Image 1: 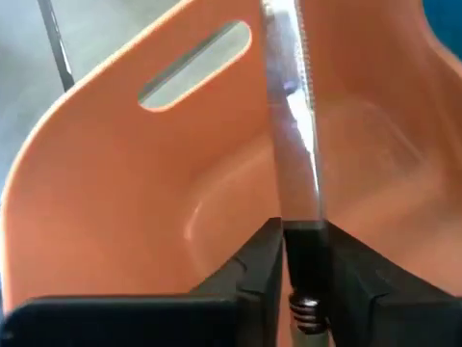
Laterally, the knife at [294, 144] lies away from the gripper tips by 0.3 cm left.
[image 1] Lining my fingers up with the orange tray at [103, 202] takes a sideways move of 7.7 cm left.
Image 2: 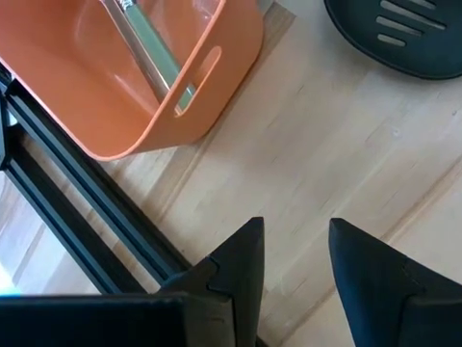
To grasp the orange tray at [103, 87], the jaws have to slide left.
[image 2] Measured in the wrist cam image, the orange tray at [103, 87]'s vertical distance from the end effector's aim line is 3.7 cm up.
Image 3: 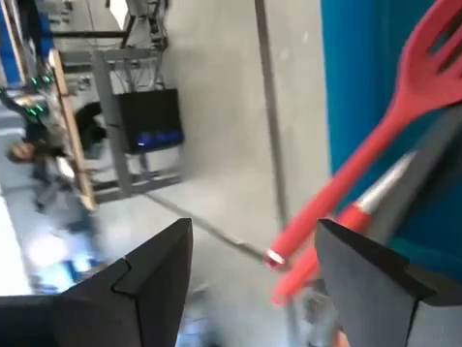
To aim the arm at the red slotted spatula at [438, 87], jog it 12.3 cm right and 4.2 cm up.
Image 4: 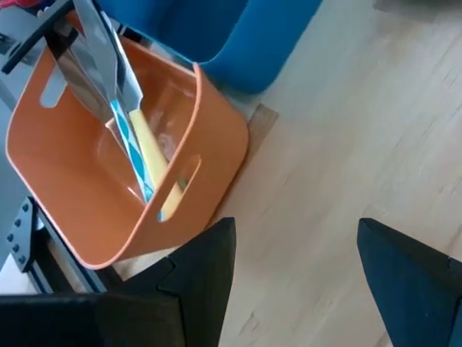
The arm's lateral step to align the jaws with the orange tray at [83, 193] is 17.3 cm left.
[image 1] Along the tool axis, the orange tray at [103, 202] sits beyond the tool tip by 1.8 cm.
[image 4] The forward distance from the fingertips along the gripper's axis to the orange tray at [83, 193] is 15.2 cm.
